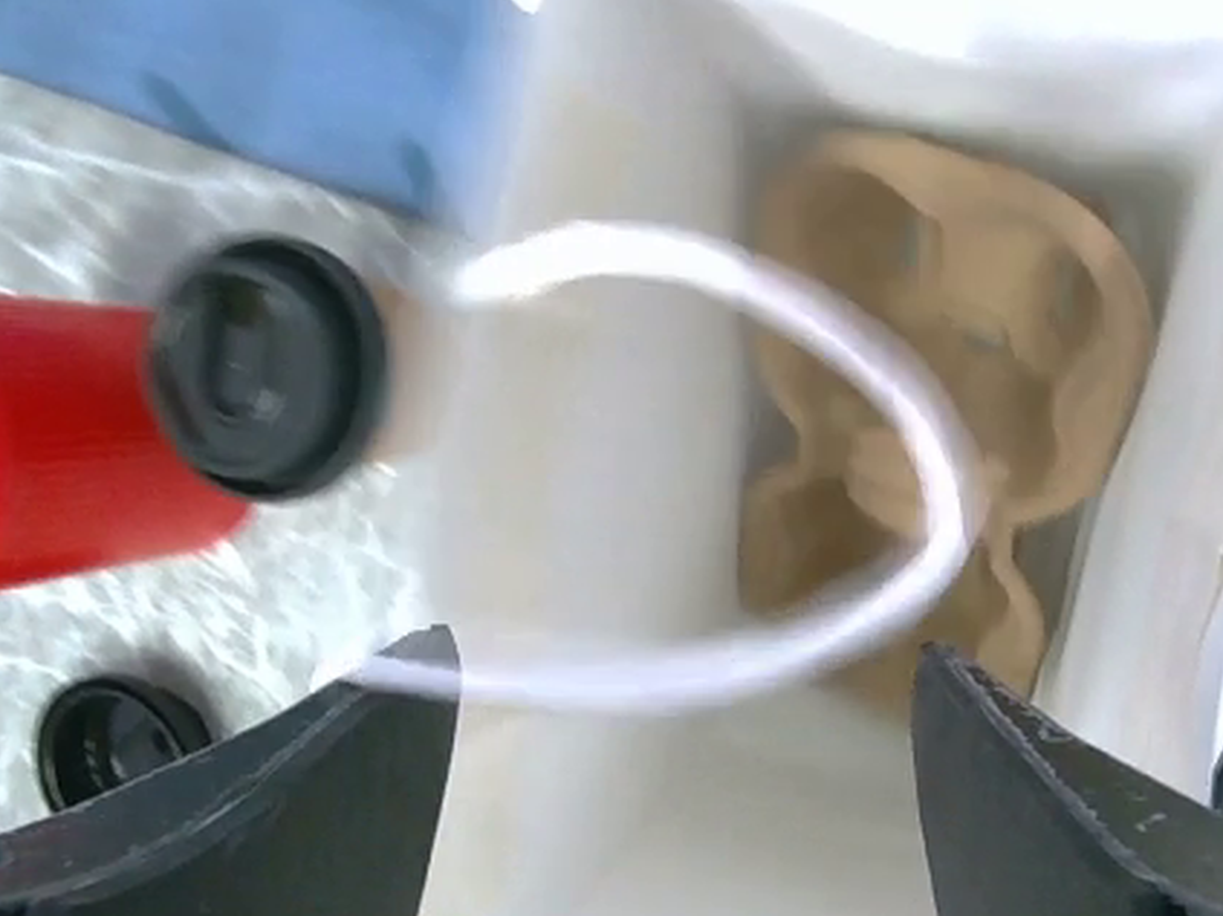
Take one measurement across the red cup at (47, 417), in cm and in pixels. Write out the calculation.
Actual size ≈ 9.5 cm
Endpoints: (32, 303), (68, 572)
Size in pixels = √((68 − 32)² + (572 − 303)²) = 271 px
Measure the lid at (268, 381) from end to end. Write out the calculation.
Actual size ≈ 8.4 cm
Endpoints: (268, 238), (268, 498)
Size in pixels = 498 − 238 = 260 px
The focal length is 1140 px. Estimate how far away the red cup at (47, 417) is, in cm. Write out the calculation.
Depth = focal length × actual size ÷ size in pixels = 1140 × 9.5 ÷ 271 = 40.0 cm
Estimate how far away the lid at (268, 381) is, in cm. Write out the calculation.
Depth = focal length × actual size ÷ size in pixels = 1140 × 8.4 ÷ 260 = 36.8 cm
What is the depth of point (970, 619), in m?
0.353
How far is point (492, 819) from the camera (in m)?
0.223
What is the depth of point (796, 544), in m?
0.380
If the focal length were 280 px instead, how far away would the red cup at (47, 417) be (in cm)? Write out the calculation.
Depth = focal length × actual size ÷ size in pixels = 280 × 9.5 ÷ 271 = 9.8 cm
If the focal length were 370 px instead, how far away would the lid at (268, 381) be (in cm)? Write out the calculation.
Depth = focal length × actual size ÷ size in pixels = 370 × 8.4 ÷ 260 = 12.0 cm
